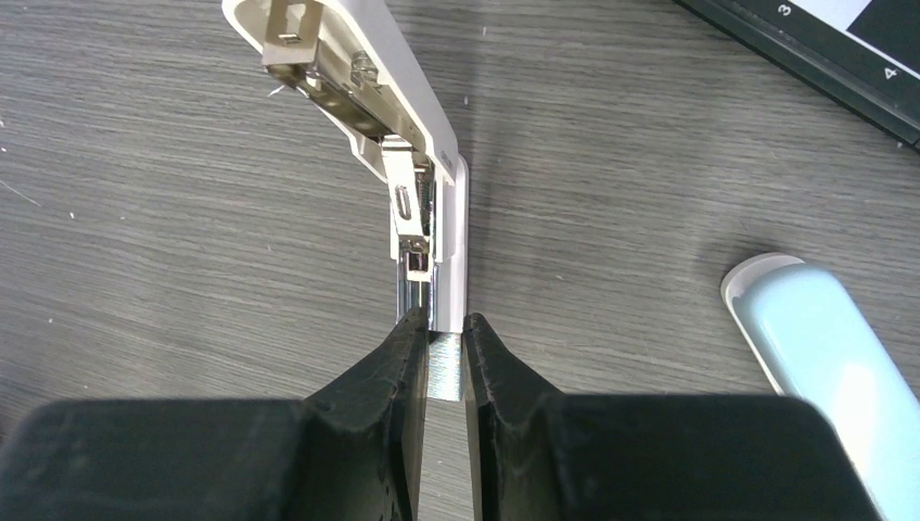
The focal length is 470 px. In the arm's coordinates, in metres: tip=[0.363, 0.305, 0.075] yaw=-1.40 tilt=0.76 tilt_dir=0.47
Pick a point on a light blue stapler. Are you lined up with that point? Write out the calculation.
Light blue stapler: pixel (819, 350)
Going straight down, the gripper lands at: (484, 287)
Offset right in the image ≈ 0.113 m
Offset up in the image ≈ -0.006 m
Image right, in the arm's axes = (cos(yaw), sin(yaw)) = (cos(-1.40), sin(-1.40)) = (0.170, -0.985)
Image up, in the arm's axes = (-sin(yaw), cos(yaw)) = (0.985, 0.170)
Move = offset right × image right + offset up × image up = 0.113 × (0.170, -0.985) + (-0.006) × (0.985, 0.170) = (0.013, -0.112) m
New position = tip + move = (0.363, 0.305) + (0.013, -0.112) = (0.376, 0.193) m
Distance to move = √(0.013² + (-0.112)²) = 0.113 m
Lined up (within 0.02 m)? 0.113 ≥ 0.02, so no
